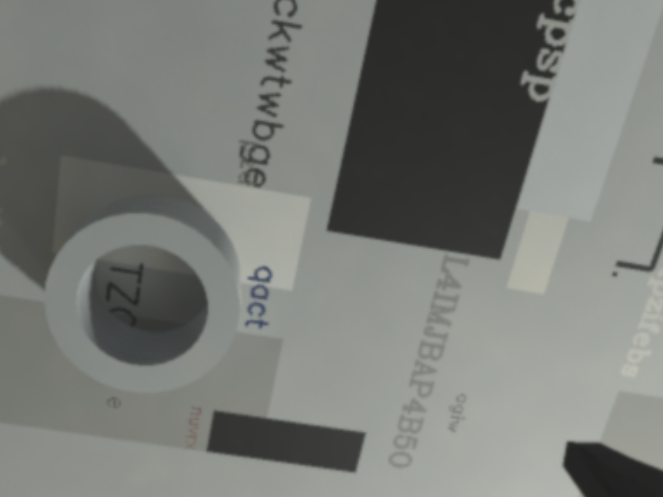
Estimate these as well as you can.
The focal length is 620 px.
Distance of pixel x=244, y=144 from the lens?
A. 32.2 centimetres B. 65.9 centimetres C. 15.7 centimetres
C.
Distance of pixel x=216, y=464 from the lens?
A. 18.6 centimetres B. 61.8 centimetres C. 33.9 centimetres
A.
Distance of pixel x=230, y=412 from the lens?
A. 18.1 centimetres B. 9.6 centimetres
A.
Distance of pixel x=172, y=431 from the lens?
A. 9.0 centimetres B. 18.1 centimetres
B.
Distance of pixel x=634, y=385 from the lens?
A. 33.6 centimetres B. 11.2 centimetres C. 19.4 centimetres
C.
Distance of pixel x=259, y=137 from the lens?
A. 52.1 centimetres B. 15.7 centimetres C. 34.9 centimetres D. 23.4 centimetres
B.
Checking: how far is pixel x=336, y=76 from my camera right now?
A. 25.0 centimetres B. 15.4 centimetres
B.
